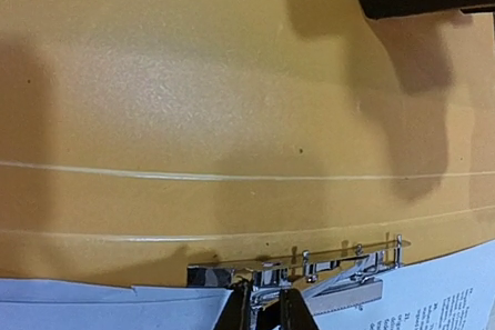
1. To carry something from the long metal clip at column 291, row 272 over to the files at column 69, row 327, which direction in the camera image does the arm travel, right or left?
Left
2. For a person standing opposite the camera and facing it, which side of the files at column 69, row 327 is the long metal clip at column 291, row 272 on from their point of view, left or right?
Left
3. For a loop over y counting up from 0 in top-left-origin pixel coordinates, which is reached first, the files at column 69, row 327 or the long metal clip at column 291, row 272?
The long metal clip
